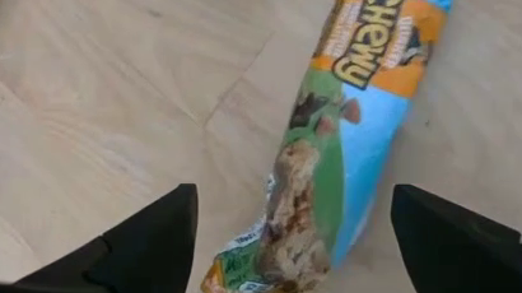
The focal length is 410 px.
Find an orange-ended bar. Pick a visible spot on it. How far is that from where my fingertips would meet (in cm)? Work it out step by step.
Where the fingertips would meet: at (296, 199), depth ~ 10.9 cm
Orange-ended bar: at (341, 121), depth ~ 12.5 cm
Ahead = object depth - fingertip depth = 12.5 - 10.9 = 1.6 cm
Right of the fingertips ~ 1.6 cm
Down from the fingertips ~ -2.1 cm
Straight-line distance = sqrt(ahead**2 + right**2 + down**2) = sqrt(1.6**2 + 1.6**2 + (-2.1)**2) = 3.1 cm
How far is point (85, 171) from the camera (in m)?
0.18
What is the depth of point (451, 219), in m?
0.08
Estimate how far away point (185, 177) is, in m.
0.17
